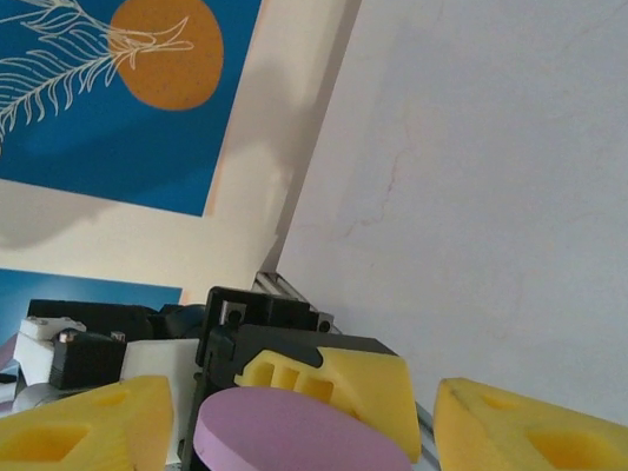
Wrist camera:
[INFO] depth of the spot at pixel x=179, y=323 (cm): 25.6
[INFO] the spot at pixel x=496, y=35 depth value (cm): 46.8
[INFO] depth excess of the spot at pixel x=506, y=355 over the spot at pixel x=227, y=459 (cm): 30.2
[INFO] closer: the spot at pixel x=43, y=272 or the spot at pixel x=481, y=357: spot at pixel x=481, y=357
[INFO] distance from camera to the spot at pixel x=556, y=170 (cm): 39.5
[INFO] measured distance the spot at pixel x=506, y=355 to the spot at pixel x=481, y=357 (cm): 2.6
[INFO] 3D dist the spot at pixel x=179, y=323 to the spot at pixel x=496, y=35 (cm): 41.8
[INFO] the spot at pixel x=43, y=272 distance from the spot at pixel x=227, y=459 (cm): 64.7
